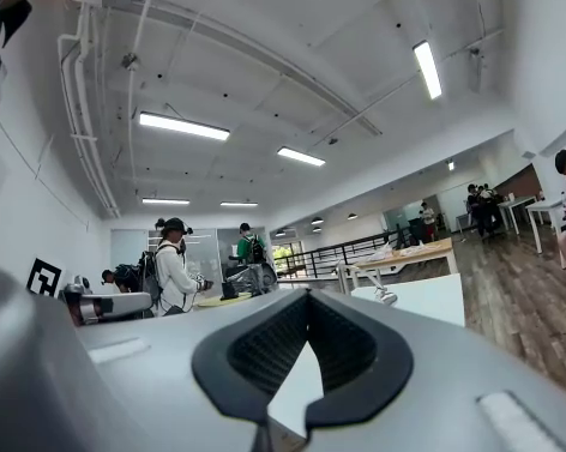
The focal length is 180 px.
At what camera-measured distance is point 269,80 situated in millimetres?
2292

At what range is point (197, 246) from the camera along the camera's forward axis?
5741mm

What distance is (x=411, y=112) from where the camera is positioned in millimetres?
2850

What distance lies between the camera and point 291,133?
148.30 inches

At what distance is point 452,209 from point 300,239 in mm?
5144

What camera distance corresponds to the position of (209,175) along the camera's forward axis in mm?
5144

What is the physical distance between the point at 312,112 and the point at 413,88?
2.06 meters

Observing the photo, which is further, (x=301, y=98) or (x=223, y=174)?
(x=223, y=174)

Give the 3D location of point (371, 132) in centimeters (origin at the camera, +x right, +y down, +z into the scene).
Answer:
(207.6, -222.1, 359.2)

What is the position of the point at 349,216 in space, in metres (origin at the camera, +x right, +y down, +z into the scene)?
(2.125, -0.282, 5.493)

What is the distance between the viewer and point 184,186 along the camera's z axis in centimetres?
544.5

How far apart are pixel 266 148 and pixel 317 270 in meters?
3.90

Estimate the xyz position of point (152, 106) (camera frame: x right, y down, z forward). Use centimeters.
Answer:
(-225.4, -188.9, 232.2)

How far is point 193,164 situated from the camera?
443.0cm

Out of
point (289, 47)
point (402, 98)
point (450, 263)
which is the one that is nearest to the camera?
point (450, 263)

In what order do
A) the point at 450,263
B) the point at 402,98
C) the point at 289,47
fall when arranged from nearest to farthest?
the point at 450,263, the point at 289,47, the point at 402,98

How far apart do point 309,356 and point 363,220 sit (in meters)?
5.35

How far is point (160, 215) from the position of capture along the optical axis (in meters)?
5.23

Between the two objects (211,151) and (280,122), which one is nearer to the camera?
(280,122)

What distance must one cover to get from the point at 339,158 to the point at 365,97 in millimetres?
2165

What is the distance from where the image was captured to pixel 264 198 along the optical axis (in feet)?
24.43

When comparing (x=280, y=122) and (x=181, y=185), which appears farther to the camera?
(x=181, y=185)

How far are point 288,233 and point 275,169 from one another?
2086mm
